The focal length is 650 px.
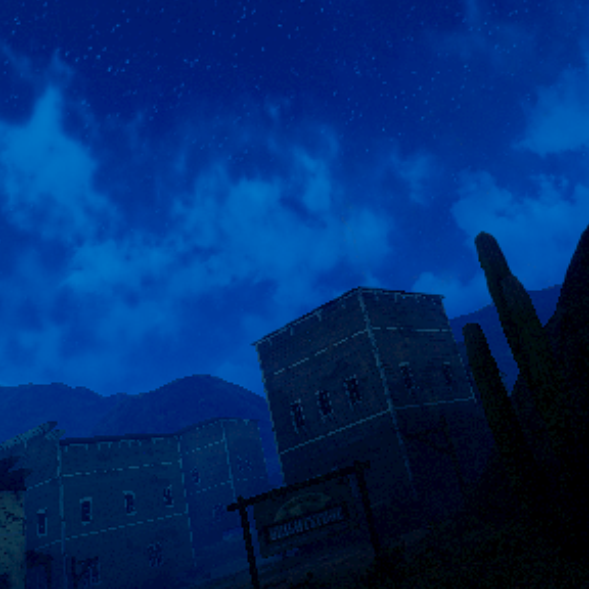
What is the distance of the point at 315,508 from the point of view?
16367 millimetres

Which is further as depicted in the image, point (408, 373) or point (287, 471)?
point (287, 471)

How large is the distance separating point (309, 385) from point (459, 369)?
29.1 ft

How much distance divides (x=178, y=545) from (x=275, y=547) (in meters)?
44.6

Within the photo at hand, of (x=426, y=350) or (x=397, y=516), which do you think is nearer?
(x=397, y=516)

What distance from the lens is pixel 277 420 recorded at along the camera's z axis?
3788 cm

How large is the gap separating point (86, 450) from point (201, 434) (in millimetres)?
22011

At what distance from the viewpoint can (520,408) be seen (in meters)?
15.7

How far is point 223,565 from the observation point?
62.7 m

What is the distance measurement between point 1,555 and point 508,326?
115 ft

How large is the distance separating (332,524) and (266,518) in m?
1.56

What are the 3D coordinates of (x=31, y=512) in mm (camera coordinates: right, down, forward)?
(-18105, 14703, 52358)

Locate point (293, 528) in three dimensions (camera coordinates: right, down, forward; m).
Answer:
(0.12, 5.19, 16.41)

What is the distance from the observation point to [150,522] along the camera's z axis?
56425mm

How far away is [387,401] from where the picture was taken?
107 ft

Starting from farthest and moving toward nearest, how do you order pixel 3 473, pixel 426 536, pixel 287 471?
pixel 3 473 > pixel 287 471 > pixel 426 536

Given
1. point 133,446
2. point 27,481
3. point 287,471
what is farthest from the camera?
point 133,446

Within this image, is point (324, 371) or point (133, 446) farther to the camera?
point (133, 446)

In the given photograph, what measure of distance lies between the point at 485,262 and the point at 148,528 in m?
52.0

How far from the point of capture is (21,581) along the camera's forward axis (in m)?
37.9

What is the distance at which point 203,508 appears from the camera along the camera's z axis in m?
73.1

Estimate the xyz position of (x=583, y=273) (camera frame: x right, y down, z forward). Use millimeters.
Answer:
(5369, -404, 11703)

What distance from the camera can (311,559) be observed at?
3003 centimetres
